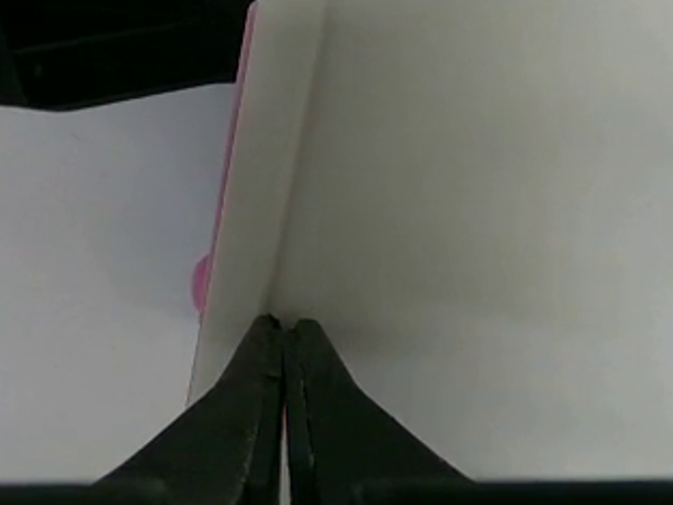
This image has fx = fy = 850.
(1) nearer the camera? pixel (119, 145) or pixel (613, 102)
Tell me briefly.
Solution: Pixel (613, 102) sits closer.
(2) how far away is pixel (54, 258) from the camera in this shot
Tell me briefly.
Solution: Its depth is about 0.340 meters.
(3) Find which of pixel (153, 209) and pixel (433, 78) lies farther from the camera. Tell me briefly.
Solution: Farther: pixel (153, 209)
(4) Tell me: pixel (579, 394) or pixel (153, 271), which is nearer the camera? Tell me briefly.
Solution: pixel (579, 394)
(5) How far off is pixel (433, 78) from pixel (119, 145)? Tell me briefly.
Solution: Best guess: 0.195 meters.
